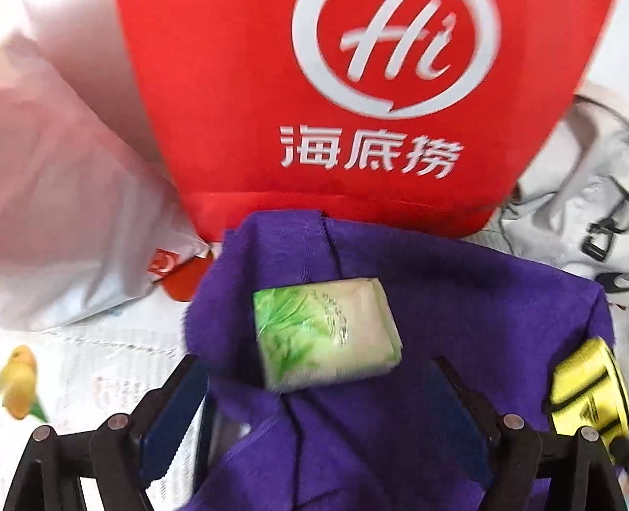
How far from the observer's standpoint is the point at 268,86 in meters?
0.116

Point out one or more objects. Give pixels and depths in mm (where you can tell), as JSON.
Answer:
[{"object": "green-and-white tissue pack", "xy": [328, 331], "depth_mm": 151}, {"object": "purple towel", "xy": [369, 427], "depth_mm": 154}, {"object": "pale plastic bag", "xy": [25, 180]}, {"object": "white Nike bag", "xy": [605, 210]}]

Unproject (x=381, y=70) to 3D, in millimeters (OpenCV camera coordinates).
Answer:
(28, -79, 109)

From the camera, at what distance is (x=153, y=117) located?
0.405 ft

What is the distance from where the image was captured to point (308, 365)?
5.77 inches

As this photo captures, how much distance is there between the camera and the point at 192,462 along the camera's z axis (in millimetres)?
139

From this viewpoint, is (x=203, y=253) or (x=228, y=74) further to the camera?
(x=203, y=253)

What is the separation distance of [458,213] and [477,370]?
0.367 feet

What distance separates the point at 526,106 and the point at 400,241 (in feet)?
0.385

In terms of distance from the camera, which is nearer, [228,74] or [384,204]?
[228,74]

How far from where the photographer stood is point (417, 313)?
0.649ft

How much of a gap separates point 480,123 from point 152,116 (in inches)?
6.51

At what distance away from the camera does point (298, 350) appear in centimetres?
14.9

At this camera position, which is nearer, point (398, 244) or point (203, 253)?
point (398, 244)

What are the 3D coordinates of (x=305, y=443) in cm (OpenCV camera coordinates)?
(-0.5, 10.4, 14.5)

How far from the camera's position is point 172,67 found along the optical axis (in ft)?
0.331

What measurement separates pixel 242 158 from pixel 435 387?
0.141 meters

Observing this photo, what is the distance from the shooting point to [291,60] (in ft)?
0.345
